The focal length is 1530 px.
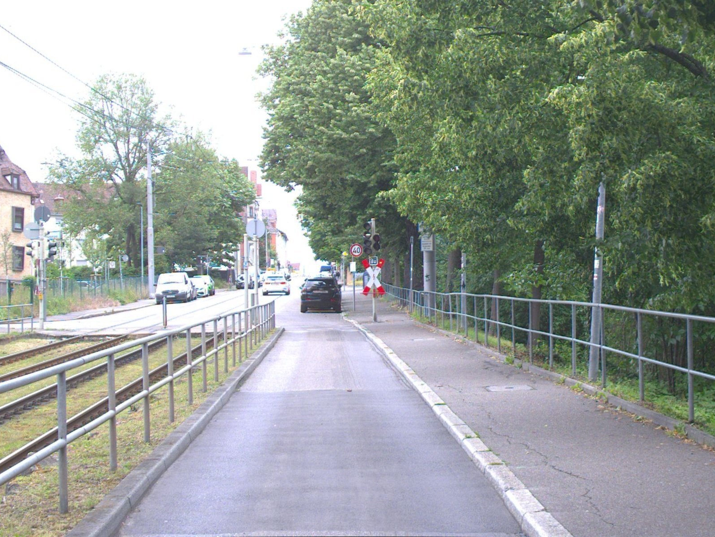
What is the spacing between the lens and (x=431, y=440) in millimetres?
13835

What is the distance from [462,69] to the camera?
15.5m

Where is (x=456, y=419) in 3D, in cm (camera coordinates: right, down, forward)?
(96, 147, 1501)

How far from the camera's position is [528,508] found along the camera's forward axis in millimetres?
9347

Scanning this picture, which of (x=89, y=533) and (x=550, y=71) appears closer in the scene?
(x=89, y=533)

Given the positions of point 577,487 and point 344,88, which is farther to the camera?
point 344,88

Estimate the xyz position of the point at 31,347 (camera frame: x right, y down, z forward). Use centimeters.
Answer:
(-940, 228, 4407)

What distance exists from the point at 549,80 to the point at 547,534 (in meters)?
6.41

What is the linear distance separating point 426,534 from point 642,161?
4.66 m

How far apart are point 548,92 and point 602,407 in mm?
3350

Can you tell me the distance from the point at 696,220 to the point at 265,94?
174ft

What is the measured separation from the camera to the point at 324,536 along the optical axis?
8.83 meters

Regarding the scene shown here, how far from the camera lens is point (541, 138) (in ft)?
44.7

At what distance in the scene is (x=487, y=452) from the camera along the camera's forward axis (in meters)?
12.3

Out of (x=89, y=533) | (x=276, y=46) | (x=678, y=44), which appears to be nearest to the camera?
(x=678, y=44)

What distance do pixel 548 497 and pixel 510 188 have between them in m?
12.8

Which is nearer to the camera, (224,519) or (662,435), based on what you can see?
(224,519)

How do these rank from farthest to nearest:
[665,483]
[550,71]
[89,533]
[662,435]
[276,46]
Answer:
[276,46] > [550,71] > [662,435] > [665,483] > [89,533]

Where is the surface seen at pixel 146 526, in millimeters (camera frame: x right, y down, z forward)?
(-1271, 1542, 9213)

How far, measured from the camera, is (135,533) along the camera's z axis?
8.93m

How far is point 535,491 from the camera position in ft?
32.8

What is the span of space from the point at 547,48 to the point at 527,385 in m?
6.49

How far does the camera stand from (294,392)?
20.3 metres
